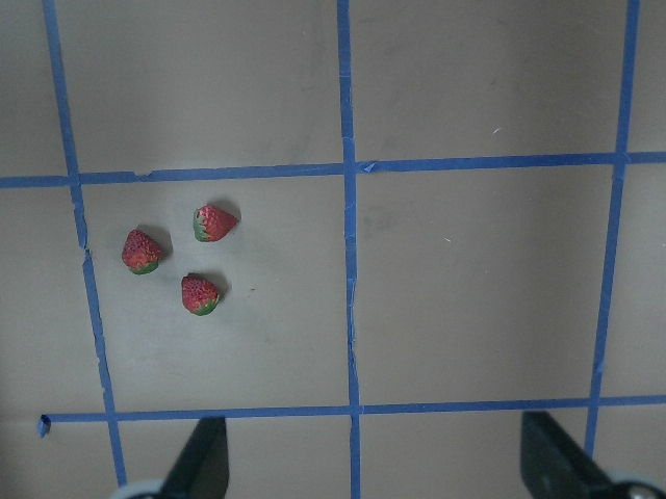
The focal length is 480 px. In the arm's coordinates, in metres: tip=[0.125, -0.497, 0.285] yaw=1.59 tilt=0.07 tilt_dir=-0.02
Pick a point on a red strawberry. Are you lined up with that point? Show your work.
Red strawberry: pixel (142, 254)
Going straight down, the gripper lands at: (351, 260)
Gap right in the image ≈ -0.179 m
Gap up in the image ≈ 0.015 m
Image right, in the arm's axes = (cos(yaw), sin(yaw)) = (cos(1.59), sin(1.59)) = (-0.019, 1.000)
Image up, in the arm's axes = (-sin(yaw), cos(yaw)) = (-1.000, -0.019)
Move = gap right * image right + gap up * image up = -0.179 * (-0.019, 1.000) + 0.015 * (-1.000, -0.019) = (-0.012, -0.179) m
New position = tip + move = (0.125, -0.497) + (-0.012, -0.179) = (0.113, -0.676) m
Distance to move = sqrt((-0.012)^2 + (-0.179)^2) = 0.179 m
Lined up (within 0.02 m)? 0.179 >= 0.02, so no
